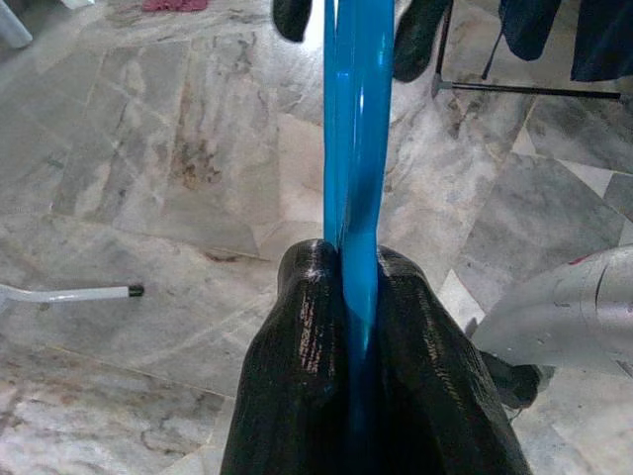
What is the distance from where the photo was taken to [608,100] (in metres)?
1.127

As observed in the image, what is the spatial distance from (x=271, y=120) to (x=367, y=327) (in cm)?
113.4

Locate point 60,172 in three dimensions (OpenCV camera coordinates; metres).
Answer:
(-0.684, -0.170, 1.067)

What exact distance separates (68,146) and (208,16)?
69.7cm

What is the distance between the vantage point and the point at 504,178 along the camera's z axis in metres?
0.996

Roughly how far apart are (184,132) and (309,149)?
1.178ft

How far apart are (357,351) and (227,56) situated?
1409 mm

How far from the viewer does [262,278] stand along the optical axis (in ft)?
2.893

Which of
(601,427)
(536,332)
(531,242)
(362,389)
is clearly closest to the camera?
(362,389)

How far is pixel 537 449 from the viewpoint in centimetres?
72.4

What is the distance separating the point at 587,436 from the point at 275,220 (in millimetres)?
745

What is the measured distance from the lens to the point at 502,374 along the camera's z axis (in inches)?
17.77

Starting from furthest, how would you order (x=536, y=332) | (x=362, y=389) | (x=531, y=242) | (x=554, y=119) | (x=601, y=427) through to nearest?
(x=554, y=119) → (x=531, y=242) → (x=601, y=427) → (x=536, y=332) → (x=362, y=389)

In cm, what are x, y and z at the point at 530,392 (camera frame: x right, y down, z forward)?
(23.8, 17.6, 45.6)

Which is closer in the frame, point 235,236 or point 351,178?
point 351,178

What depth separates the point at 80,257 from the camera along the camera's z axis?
931 millimetres

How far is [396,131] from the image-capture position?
1.095 meters

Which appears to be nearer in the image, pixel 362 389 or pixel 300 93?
pixel 362 389

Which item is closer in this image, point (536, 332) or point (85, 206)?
point (536, 332)

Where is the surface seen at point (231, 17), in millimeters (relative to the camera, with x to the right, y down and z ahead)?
(-311, -780, 1433)

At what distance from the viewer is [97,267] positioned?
0.917m

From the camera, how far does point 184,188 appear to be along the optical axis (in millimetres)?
1020

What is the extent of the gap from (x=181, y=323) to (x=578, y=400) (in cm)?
78.0
